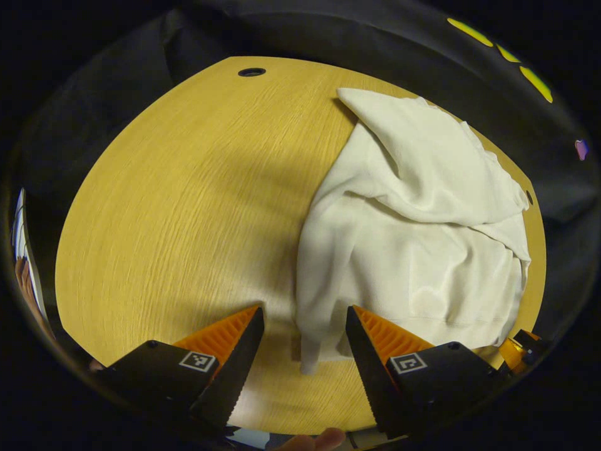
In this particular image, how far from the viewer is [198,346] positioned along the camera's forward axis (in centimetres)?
7.8

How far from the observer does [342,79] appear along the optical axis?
20.9 cm

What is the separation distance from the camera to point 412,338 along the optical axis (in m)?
0.083

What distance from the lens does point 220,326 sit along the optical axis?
10.5cm

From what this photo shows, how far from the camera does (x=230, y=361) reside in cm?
7.4

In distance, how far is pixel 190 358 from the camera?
2.36 inches
